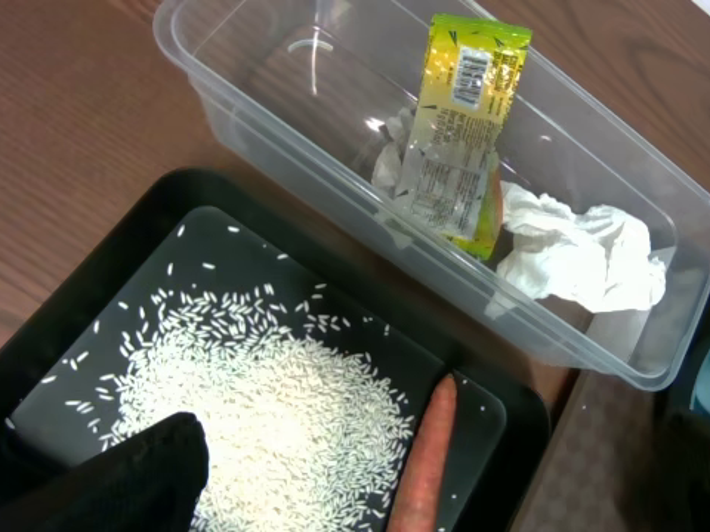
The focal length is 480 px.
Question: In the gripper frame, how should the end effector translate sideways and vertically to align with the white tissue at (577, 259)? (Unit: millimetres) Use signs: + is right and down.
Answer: (+94, +58)

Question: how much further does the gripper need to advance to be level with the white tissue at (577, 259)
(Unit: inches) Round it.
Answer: 8

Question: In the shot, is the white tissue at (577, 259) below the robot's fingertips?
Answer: no

